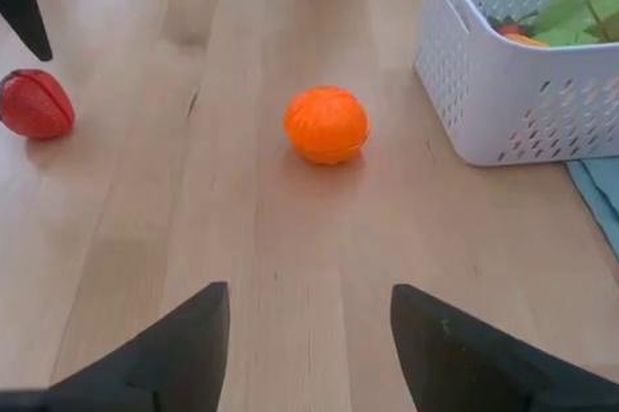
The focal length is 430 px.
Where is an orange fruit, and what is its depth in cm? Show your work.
Position in the image: (324, 121)
Endpoints: (291, 143), (363, 107)
Apparent size = √((363 − 291)² + (143 − 107)²) = 80 px
Physical size ≈ 4.8 cm
Distance = focal length × physical size ÷ apparent size = 430 × 4.8 ÷ 80 = 25.8 cm
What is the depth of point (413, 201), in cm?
25.9
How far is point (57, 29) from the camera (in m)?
0.399
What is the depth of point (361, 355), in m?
0.205
